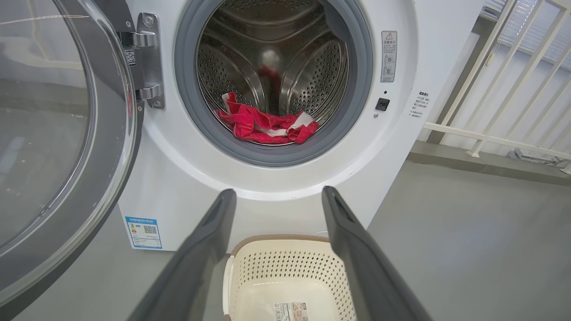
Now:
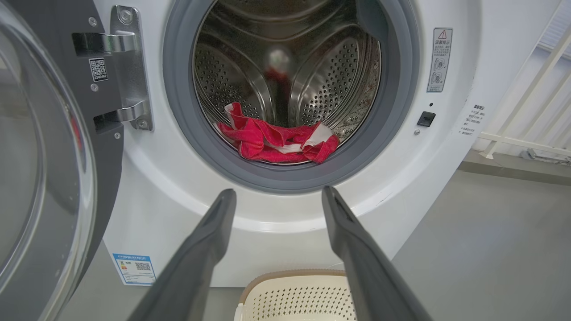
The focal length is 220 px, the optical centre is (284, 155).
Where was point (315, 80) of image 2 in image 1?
[303, 77]
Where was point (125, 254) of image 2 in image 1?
[135, 217]
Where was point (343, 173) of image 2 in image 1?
[318, 149]
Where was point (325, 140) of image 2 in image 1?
[306, 125]
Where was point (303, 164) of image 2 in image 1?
[287, 145]
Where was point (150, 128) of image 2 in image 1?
[162, 107]
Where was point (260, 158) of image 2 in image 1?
[251, 138]
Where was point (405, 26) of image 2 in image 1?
[358, 29]
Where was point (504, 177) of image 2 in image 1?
[489, 174]
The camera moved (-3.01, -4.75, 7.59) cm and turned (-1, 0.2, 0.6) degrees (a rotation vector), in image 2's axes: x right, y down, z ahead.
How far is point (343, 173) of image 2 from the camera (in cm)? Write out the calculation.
Same point in image 1: (318, 149)
Lens distortion: small
With the camera's turn undone = (318, 149) rotated by (1, -0.2, -0.6) degrees = (317, 145)
Parallax in y = 145 - 173 = -28 px
Pixels from centre = 145 - 155 = -10 px
Depth = (focal length × move down - pixels from centre × move ahead) / parallax = (220 × (-4.75) - (-10) × 7.59) / (-28) = (-1045 - (-75.9)) / (-28) = -969.1 / (-28) = 34.6 cm
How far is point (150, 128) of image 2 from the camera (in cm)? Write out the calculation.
Same point in image 1: (162, 107)
Lens distortion: small
With the camera's turn undone = (162, 107) rotated by (1, -0.2, -0.6) degrees = (160, 104)
Parallax in y = 104 - 128 = -24 px
Pixels from centre = 104 - 155 = -51 px
Depth = (focal length × move down - pixels from centre × move ahead) / parallax = (220 × (-4.75) - (-51) × 7.59) / (-24) = (-1045 - (-387.09)) / (-24) = -657.91 / (-24) = 27.4 cm
